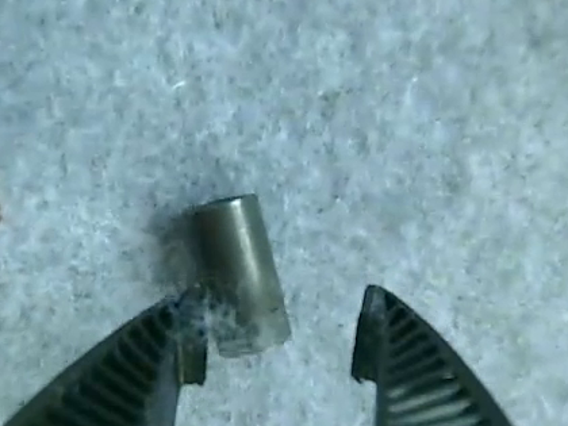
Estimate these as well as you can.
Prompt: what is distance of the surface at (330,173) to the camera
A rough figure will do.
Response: 0.15 m from the camera.

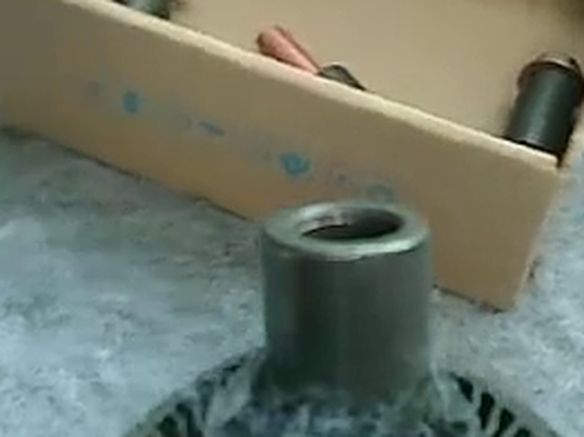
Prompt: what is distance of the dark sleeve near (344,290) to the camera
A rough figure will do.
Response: 0.10 m from the camera.

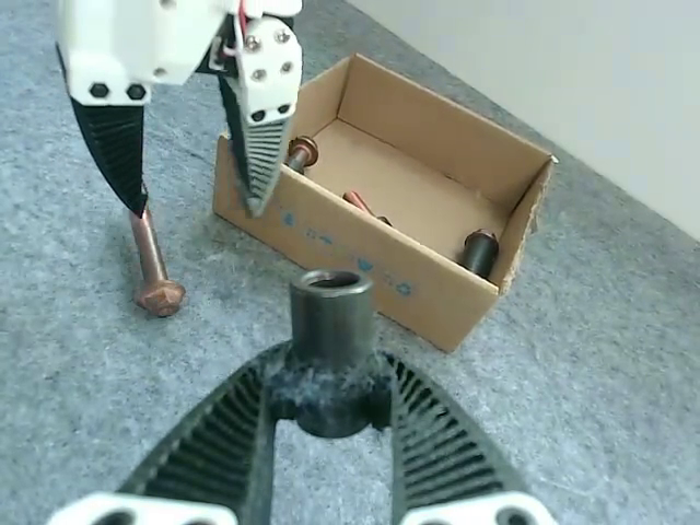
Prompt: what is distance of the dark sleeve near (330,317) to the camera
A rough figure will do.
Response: 0.10 m from the camera.

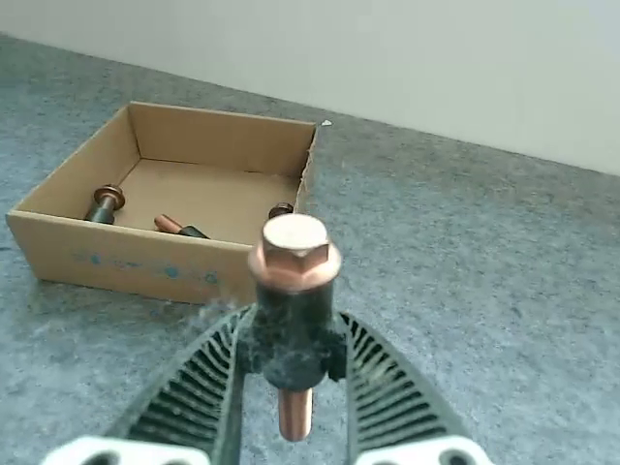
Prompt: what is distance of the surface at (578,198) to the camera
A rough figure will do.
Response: 0.38 m from the camera.

